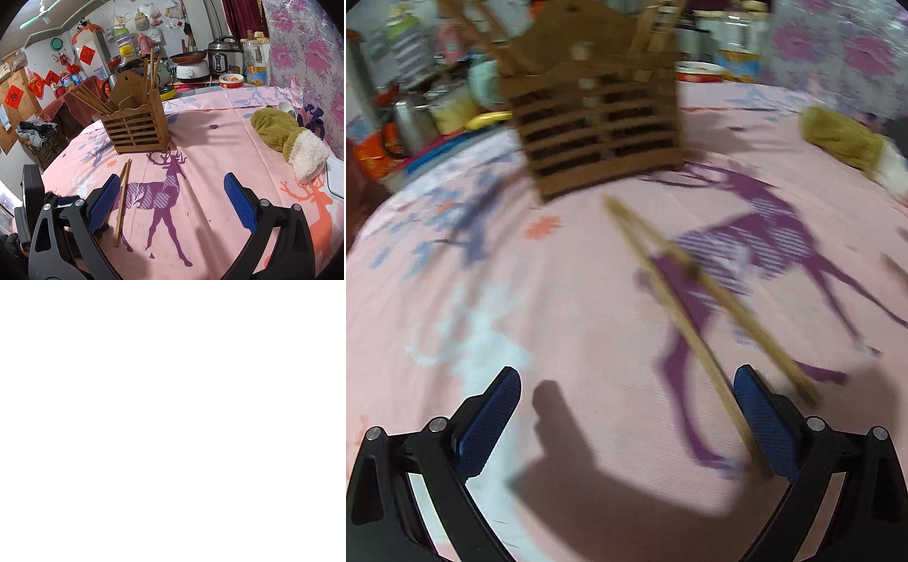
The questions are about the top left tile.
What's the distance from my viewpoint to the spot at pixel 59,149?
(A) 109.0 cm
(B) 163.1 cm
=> B
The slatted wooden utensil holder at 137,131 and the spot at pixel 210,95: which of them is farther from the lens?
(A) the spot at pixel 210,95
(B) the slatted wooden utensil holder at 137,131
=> A
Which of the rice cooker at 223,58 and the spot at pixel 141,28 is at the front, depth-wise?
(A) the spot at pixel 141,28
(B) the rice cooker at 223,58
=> B
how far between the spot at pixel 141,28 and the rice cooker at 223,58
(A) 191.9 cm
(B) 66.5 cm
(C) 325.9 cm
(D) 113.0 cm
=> A
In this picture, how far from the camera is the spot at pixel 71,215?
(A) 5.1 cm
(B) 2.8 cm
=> A
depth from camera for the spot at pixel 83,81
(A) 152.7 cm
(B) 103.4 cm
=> A
